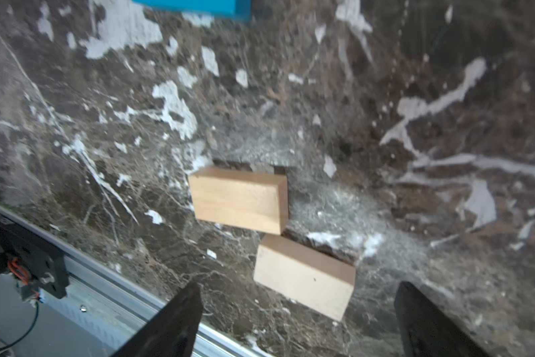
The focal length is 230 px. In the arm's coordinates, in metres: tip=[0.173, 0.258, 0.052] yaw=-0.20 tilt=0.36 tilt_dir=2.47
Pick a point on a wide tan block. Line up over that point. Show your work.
Wide tan block: pixel (298, 272)
Where the gripper would land: (322, 234)
Gap right in the image ≈ -0.010 m
Gap up in the image ≈ -0.017 m
Image right, in the arm's axes = (cos(yaw), sin(yaw)) = (cos(-0.20), sin(-0.20)) = (0.980, -0.199)
Image up, in the arm's axes = (-sin(yaw), cos(yaw)) = (0.199, 0.980)
Move = gap right × image right + gap up × image up = -0.010 × (0.980, -0.199) + (-0.017) × (0.199, 0.980) = (-0.013, -0.015) m
Goal = tip + move = (0.173, 0.258) + (-0.013, -0.015) = (0.160, 0.243) m
Distance to move = √((-0.013)² + (-0.015)²) = 0.01985 m
Lined up to begin with (within 0.02 m)? 0.01985 < 0.02, so yes
